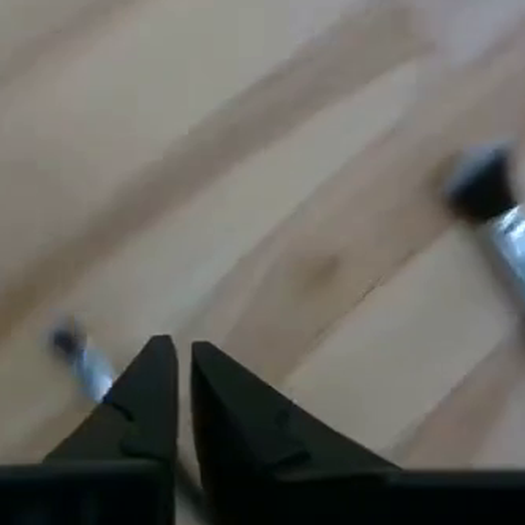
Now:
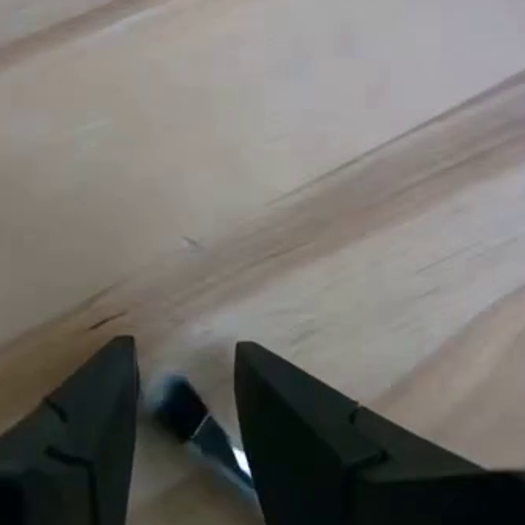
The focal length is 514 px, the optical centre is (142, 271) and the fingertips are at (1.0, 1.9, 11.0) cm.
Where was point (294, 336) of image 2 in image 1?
[136, 283]
